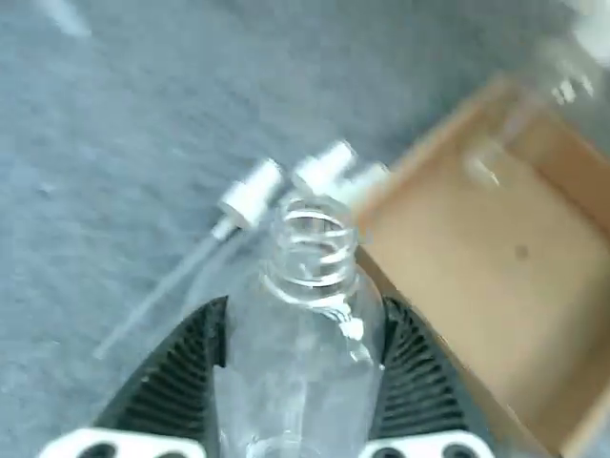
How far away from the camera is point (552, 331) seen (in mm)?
257

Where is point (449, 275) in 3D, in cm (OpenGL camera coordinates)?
(8.2, -2.8, -26.3)

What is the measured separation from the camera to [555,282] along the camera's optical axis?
0.268m

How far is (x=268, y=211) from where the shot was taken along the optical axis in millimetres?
266

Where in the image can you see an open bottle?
(311, 248)

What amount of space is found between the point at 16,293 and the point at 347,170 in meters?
0.204

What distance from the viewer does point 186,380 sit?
3.61 inches

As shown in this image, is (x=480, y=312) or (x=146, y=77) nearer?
(x=480, y=312)

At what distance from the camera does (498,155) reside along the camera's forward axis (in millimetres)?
296

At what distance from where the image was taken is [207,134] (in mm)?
282

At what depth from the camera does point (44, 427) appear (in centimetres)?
21.4

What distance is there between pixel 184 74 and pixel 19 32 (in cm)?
11.9

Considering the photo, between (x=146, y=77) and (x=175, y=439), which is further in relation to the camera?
(x=146, y=77)

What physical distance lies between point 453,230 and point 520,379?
0.307 feet

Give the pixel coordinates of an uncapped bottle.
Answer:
[305,278]

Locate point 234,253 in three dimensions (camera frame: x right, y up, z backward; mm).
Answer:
(-48, -14, -256)

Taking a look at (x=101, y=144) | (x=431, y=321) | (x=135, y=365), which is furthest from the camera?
(x=101, y=144)

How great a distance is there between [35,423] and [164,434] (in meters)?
0.186

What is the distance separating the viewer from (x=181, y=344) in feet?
0.329
